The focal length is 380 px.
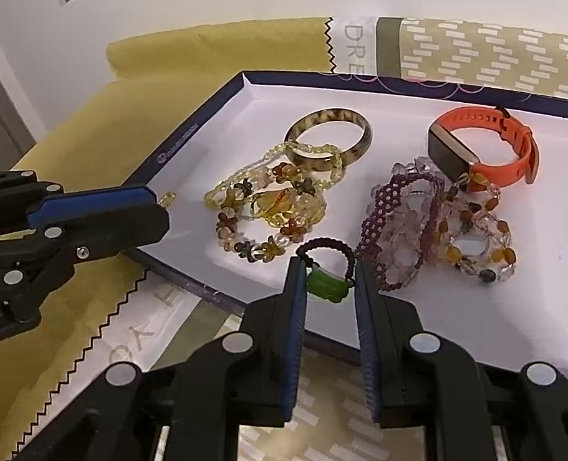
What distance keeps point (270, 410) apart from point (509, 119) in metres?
0.221

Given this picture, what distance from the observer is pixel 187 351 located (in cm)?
19.5

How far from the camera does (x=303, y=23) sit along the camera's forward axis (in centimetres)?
33.7

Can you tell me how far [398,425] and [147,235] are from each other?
119 mm

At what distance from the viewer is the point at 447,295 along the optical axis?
6.69 inches

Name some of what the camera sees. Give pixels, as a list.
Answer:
- bangle (361, 145)

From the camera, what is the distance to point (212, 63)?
0.427 metres

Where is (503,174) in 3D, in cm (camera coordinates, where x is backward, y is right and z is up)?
(-18.3, 11.9, 2.8)

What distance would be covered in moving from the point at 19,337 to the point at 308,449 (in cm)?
22.4

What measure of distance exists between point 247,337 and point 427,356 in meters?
0.040

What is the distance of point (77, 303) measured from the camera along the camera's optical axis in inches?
9.35

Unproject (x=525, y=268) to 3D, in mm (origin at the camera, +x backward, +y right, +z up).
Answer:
(-162, 118, -23)

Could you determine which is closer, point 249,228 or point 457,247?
point 457,247

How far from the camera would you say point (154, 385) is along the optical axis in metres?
0.079

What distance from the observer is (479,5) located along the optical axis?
0.243 metres

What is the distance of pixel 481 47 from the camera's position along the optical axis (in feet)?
0.825

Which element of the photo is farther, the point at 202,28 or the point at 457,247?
the point at 202,28

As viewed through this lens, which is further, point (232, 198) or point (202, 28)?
point (202, 28)
